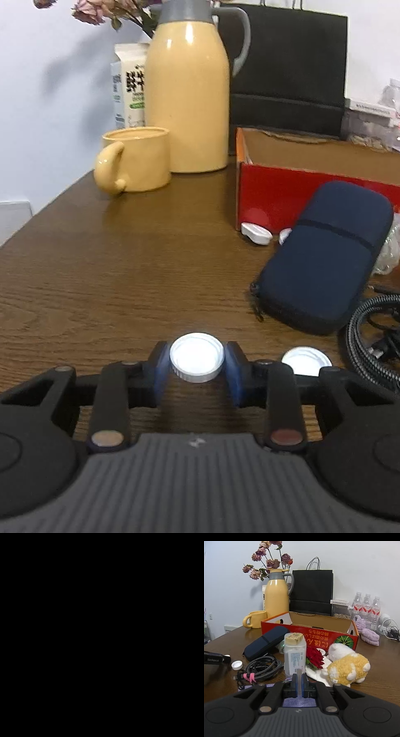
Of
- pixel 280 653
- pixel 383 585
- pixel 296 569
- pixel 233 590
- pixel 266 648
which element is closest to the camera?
pixel 266 648

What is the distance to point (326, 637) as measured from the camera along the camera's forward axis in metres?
0.323

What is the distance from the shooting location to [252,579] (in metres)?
0.827

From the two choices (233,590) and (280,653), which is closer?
(280,653)

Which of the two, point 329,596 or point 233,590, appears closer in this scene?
point 329,596

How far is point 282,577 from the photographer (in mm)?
541

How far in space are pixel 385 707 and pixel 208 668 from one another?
0.367 meters

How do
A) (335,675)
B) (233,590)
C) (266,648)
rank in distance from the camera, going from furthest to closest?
1. (233,590)
2. (266,648)
3. (335,675)

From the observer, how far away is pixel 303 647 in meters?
0.199

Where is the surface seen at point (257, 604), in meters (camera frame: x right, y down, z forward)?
(-0.389, -0.314, 0.904)

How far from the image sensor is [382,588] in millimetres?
541

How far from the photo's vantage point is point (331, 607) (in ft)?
1.987

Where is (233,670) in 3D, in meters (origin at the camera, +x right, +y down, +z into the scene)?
(-0.172, 0.076, 0.234)

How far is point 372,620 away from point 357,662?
55.5cm

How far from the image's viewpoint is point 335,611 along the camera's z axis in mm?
606

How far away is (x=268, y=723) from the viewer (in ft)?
0.130

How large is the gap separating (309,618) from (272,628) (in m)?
0.237

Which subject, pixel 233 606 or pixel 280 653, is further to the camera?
pixel 233 606

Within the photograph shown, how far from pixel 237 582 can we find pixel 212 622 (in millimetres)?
857

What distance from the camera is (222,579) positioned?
935 mm

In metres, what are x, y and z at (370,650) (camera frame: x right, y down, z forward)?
(0.261, 0.038, 0.369)

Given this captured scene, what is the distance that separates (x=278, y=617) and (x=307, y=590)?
27.5cm

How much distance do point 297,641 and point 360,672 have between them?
0.136 m
